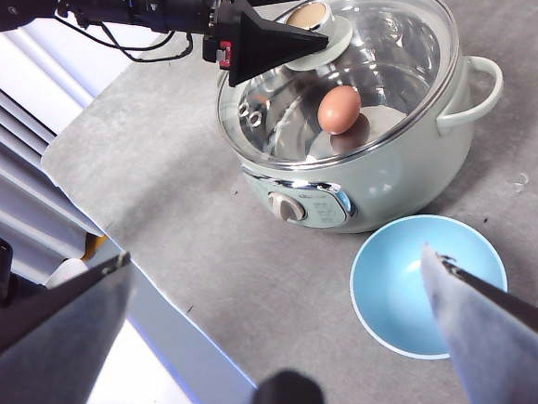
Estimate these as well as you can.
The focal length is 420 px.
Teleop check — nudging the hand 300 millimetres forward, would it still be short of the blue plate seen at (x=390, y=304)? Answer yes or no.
No
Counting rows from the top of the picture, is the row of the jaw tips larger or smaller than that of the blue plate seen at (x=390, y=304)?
Smaller
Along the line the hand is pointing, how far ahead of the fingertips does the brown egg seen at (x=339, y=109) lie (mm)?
321
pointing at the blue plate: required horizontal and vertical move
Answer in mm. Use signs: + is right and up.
98, -165
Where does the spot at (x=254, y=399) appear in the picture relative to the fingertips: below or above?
Below
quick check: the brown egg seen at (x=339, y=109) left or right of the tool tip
right
